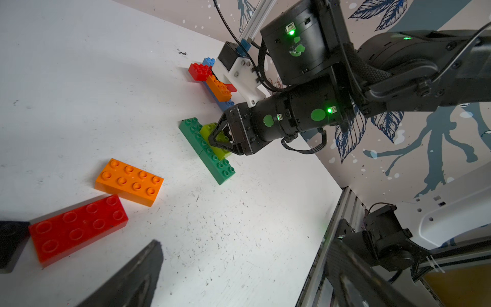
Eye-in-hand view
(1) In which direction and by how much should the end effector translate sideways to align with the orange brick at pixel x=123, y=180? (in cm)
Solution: Around 14.0 cm to the left.
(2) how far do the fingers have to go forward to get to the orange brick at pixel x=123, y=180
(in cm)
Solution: 10.1 cm from the fingertips.
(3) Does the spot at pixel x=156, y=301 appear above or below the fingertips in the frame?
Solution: In the frame, the spot at pixel x=156, y=301 is below the fingertips.
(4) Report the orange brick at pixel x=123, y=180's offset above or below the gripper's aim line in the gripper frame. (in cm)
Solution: Move 3.2 cm down.
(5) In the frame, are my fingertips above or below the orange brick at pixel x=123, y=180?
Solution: The fingertips appear below the orange brick at pixel x=123, y=180 in the frame.
